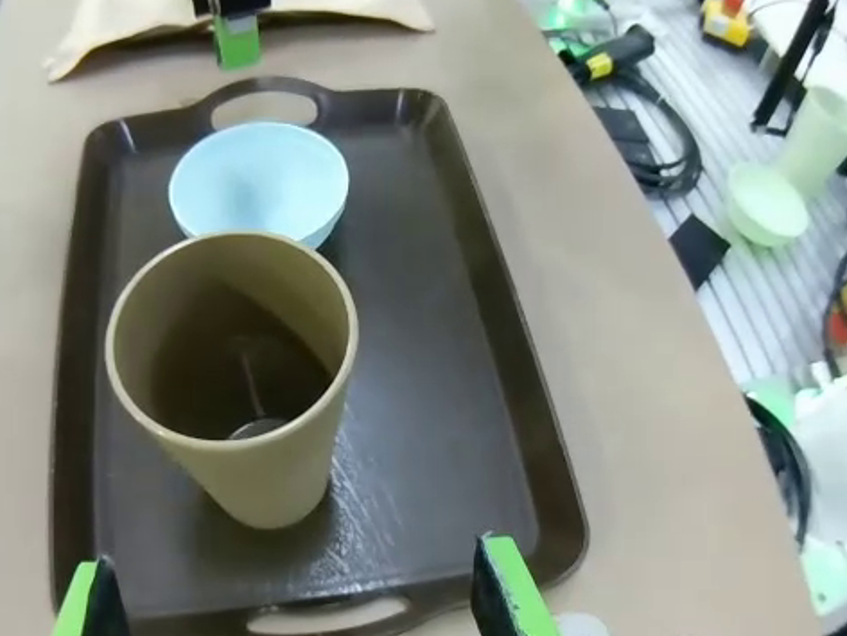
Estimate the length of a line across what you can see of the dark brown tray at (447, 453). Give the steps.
Physical size ≈ 29.0 cm
Opposite edges: (55, 439), (514, 296)
Size in pixels = √((514 - 55)² + (439 - 296)²) = 481 px
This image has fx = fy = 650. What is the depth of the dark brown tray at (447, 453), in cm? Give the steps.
Depth = focal length × physical size / size in pixels = 650 × 29.0 / 481 = 39.2 cm
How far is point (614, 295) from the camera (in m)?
0.43
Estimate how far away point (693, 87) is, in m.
0.80
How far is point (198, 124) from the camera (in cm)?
48.5
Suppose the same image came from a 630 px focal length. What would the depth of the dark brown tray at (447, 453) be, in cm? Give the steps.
Depth = focal length × physical size / size in pixels = 630 × 29.0 / 481 = 38.0 cm
